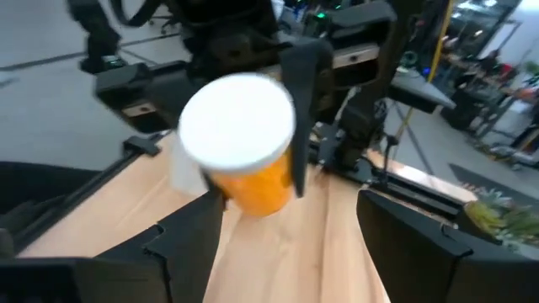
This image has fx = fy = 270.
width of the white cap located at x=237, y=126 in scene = 0.047 m
